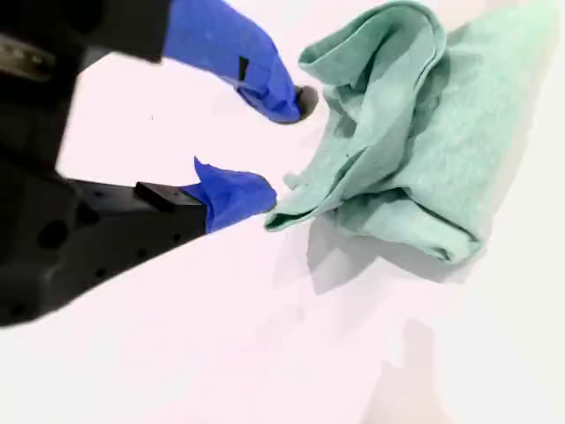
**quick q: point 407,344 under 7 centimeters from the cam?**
Nope.

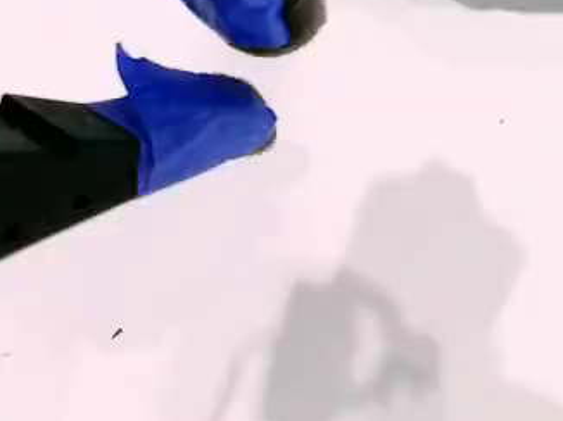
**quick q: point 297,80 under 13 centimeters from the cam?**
Nope.

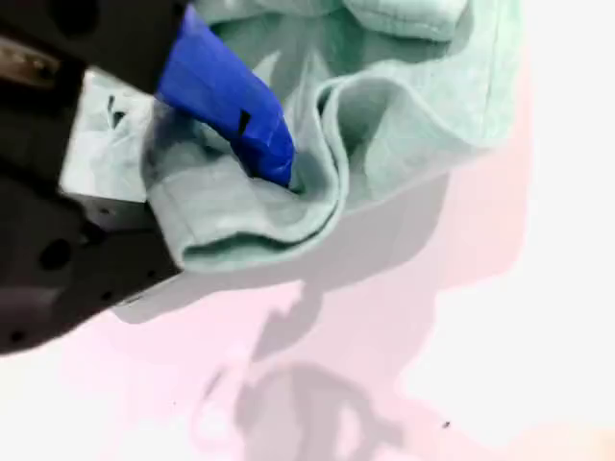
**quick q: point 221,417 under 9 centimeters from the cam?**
Nope.

